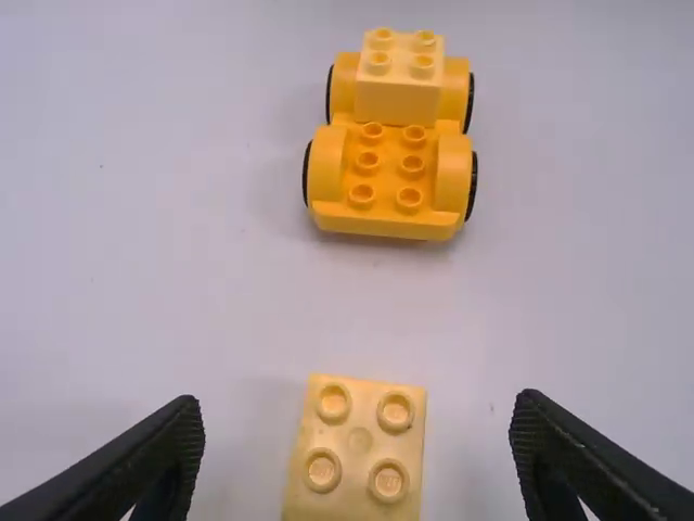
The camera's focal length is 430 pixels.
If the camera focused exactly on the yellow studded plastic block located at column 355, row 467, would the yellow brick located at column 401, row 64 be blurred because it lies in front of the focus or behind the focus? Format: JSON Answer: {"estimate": "behind the focus"}
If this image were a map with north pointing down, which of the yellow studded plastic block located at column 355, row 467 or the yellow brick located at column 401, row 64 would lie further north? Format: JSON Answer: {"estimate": "the yellow studded plastic block"}
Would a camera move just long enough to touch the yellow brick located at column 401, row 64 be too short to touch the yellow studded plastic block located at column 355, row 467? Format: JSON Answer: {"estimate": "no"}
